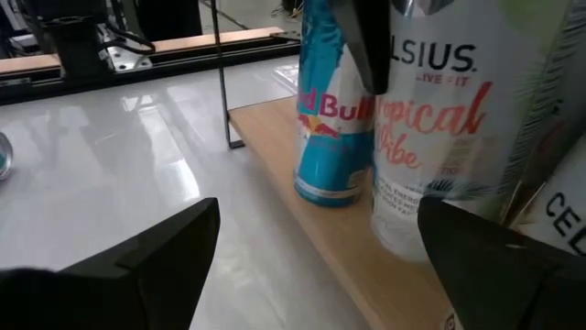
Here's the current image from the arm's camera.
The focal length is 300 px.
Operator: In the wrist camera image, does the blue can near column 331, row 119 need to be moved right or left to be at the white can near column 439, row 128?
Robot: right
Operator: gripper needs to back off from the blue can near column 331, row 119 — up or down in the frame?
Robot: down
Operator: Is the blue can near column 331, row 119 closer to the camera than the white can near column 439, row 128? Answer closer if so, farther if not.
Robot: farther
